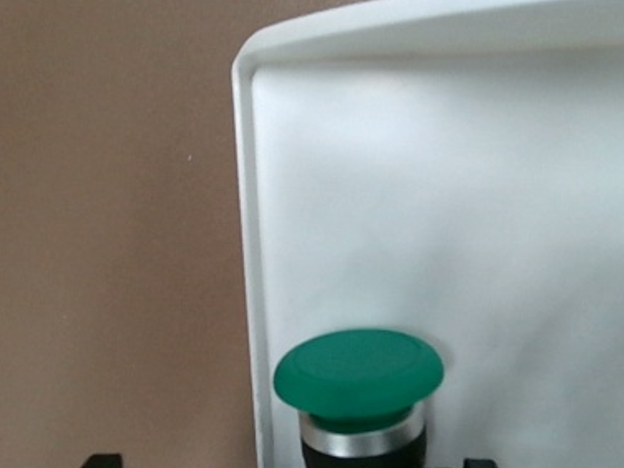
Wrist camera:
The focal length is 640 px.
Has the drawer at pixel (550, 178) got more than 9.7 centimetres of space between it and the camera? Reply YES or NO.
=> YES
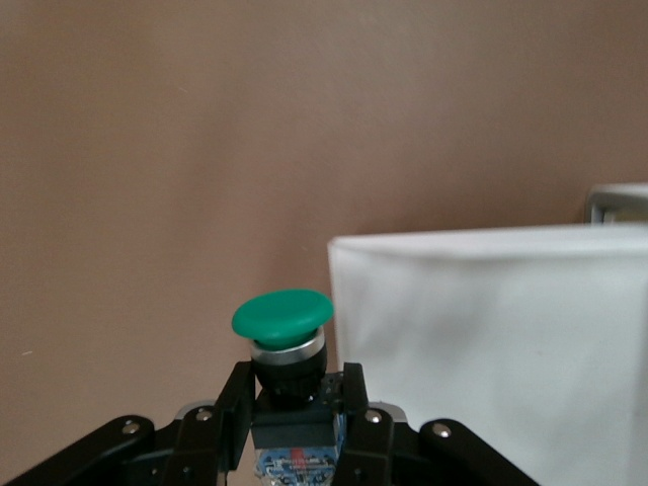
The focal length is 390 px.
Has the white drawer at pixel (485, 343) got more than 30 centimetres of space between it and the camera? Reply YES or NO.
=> NO
